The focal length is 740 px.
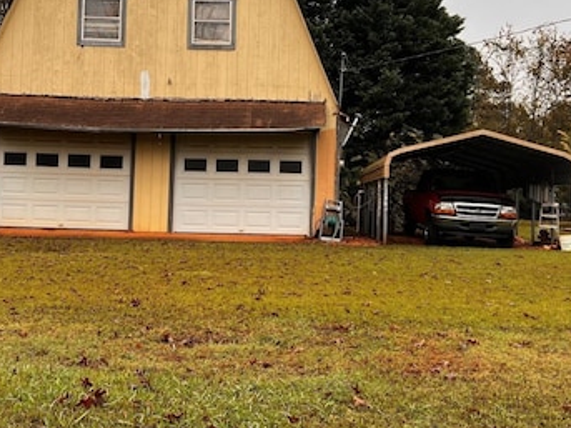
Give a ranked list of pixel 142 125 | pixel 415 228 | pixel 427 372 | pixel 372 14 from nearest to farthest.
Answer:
1. pixel 427 372
2. pixel 142 125
3. pixel 415 228
4. pixel 372 14

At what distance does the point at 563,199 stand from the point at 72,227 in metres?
18.0

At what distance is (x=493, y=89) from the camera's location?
112 feet

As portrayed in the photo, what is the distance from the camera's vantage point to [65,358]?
5.33 m

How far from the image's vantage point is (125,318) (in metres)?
6.90

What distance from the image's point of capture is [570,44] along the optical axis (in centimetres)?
3414

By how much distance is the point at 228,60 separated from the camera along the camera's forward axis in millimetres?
17353

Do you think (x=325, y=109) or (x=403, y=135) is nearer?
(x=325, y=109)

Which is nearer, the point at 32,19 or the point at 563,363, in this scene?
the point at 563,363

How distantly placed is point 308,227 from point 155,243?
4.04 meters

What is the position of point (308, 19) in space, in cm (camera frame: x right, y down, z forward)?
(88, -732, 2730)

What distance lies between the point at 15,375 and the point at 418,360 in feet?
9.23

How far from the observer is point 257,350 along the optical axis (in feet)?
19.0

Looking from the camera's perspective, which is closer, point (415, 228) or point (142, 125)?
point (142, 125)

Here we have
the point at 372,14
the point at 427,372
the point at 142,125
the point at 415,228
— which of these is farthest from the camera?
the point at 372,14

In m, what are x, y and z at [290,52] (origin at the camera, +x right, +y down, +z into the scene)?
(0.12, -3.85, 17.39)

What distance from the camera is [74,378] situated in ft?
15.6

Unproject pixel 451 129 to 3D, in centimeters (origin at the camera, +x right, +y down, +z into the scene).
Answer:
(627, -321, 2774)

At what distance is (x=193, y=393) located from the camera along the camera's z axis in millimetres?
4550

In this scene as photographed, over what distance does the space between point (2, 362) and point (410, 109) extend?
77.1 ft

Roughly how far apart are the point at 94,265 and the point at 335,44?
17.9 meters

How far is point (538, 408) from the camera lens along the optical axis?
14.9ft

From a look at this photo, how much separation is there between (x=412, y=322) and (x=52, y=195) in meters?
12.4
